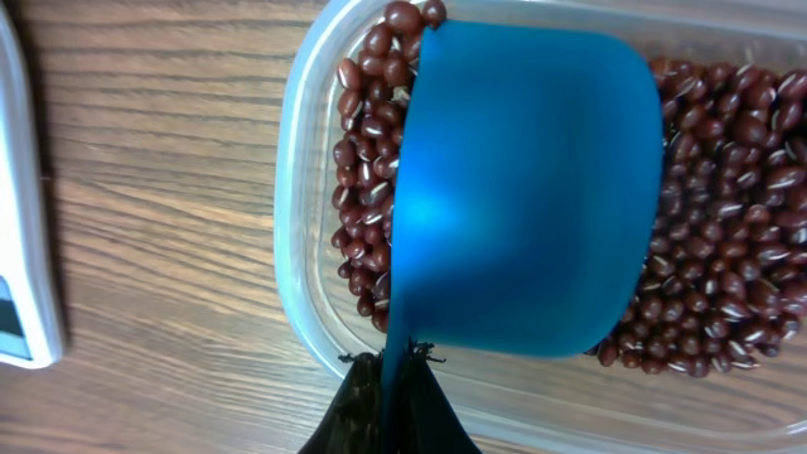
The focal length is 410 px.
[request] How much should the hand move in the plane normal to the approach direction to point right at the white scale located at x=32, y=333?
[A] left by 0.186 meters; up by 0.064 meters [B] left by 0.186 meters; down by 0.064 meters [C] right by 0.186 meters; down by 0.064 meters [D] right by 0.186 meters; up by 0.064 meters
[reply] [B]
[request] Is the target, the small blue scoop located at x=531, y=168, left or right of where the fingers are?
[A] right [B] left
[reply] [A]
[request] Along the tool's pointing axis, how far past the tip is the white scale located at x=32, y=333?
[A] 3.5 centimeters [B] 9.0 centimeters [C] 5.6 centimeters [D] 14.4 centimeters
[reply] [B]
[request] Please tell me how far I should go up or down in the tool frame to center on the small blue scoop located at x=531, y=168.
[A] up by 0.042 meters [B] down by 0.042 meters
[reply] [A]
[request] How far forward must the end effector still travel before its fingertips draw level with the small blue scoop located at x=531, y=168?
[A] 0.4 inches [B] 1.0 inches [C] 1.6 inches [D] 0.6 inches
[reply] [B]
